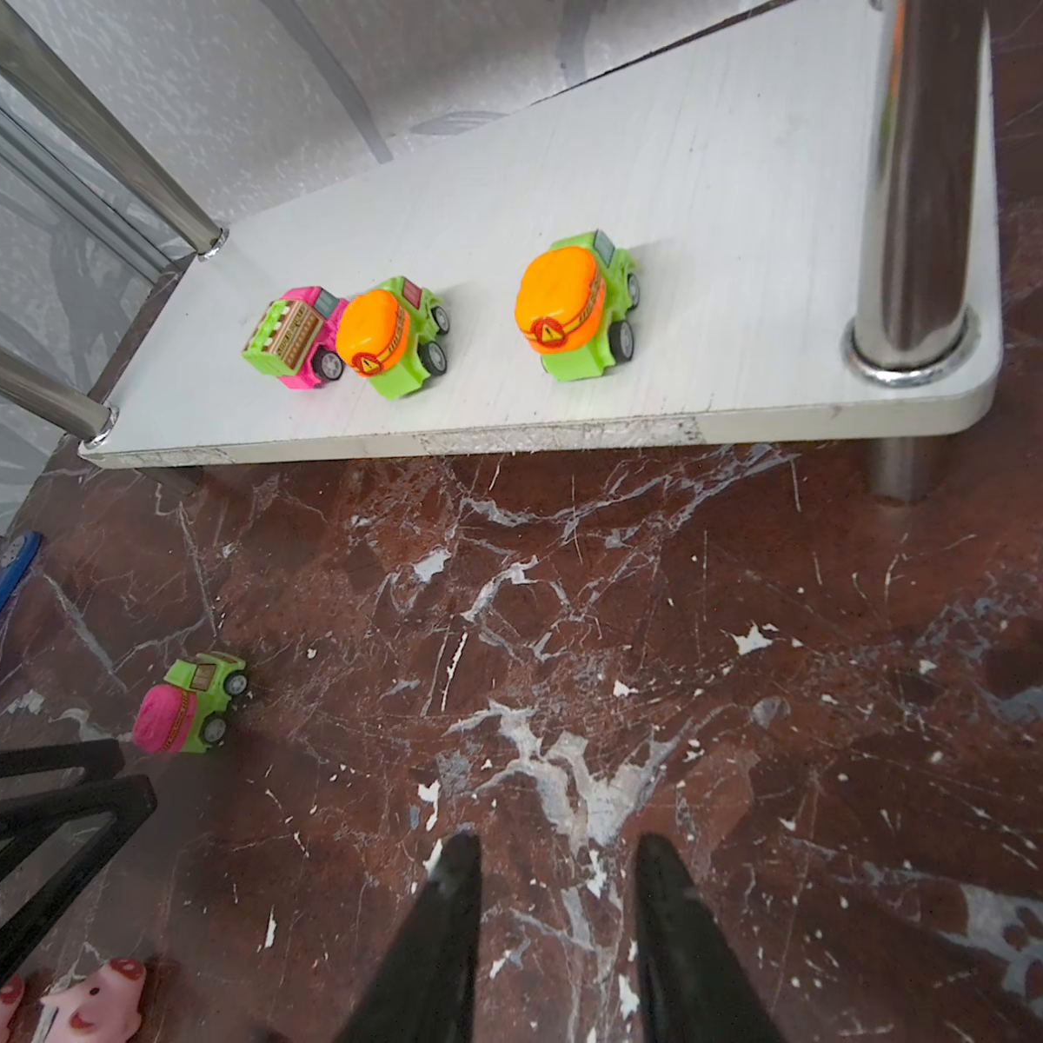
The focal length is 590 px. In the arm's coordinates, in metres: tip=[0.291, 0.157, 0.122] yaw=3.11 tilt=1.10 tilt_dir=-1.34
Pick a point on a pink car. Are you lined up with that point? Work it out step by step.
Pink car: pixel (289, 349)
Where the gripper would land if lowered straight down: (715, 891)
Gap right in the picture: about -0.134 m
Gap up in the picture: about 0.196 m
Picture right, in the arm's axes = (cos(yaw), sin(yaw)) = (cos(3.11), sin(3.11)) = (-1.000, 0.032)
Picture up, in the arm's axes = (-sin(yaw), cos(yaw)) = (-0.032, -1.000)
Move = gap right * picture right + gap up * picture up = -0.134 * (-1.000, 0.032) + 0.196 * (-0.032, -1.000) = (0.128, -0.200) m
Target = tip + move = (0.291, 0.157) + (0.128, -0.200) = (0.419, -0.043) m
Distance to move = sqrt(0.128^2 + (-0.200)^2) = 0.237 m
Lined up (within 0.02 m)? 0.237 >= 0.02, so no
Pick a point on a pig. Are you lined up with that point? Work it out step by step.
Pig: pixel (81, 1005)
Where the gripper would land if lowered straight down: (715, 891)
Gap right in the picture: about -0.258 m
Gap up in the picture: about -0.031 m
Picture right, in the arm's axes = (cos(yaw), sin(yaw)) = (cos(3.11), sin(3.11)) = (-1.000, 0.032)
Picture up, in the arm's axes = (-sin(yaw), cos(yaw)) = (-0.032, -1.000)
Move = gap right * picture right + gap up * picture up = -0.258 * (-1.000, 0.032) + (-0.031) * (-0.032, -1.000) = (0.259, 0.023) m
Target = tip + move = (0.291, 0.157) + (0.259, 0.023) = (0.550, 0.180) m
Distance to move = sqrt(0.259^2 + 0.023^2) = 0.260 m
Lined up (within 0.02 m)? 0.260 >= 0.02, so no
